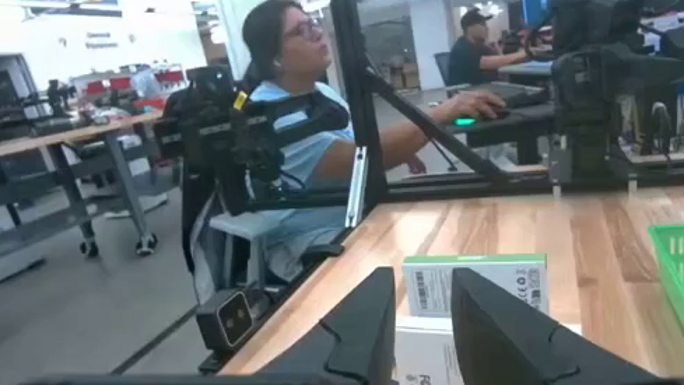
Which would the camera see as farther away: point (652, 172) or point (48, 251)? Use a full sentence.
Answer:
Looking at point (652, 172) and point (48, 251), the one further back is point (48, 251).
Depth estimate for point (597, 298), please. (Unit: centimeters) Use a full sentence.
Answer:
The camera is separated from point (597, 298) by 41.1cm.
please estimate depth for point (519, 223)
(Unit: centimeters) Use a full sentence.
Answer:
Seen from the camera, point (519, 223) lies at a depth of 62.1cm.
